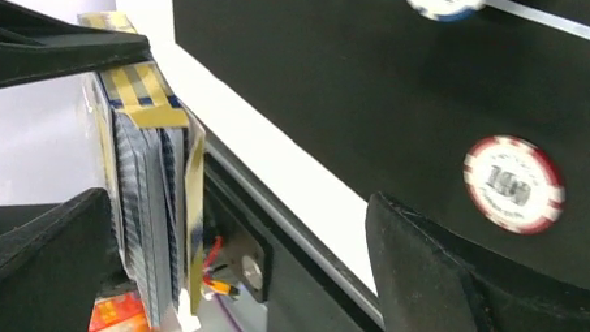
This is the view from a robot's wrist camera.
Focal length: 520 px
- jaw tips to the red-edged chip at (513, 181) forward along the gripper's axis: 34 mm
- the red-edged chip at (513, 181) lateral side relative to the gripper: right
